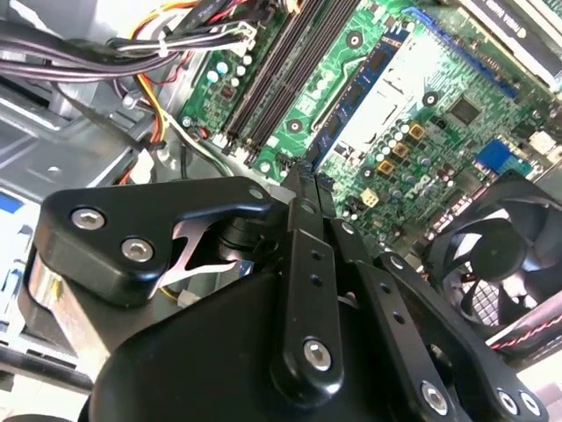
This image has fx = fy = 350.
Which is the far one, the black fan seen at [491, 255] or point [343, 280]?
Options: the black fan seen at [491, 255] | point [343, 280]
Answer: the black fan seen at [491, 255]
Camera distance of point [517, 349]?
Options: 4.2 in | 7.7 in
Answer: 7.7 in
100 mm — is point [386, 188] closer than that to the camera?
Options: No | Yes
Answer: No
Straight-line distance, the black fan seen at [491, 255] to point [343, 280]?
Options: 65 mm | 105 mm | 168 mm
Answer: 168 mm
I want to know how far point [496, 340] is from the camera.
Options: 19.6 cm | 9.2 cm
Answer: 19.6 cm
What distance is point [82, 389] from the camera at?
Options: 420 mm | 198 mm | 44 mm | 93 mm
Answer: 198 mm
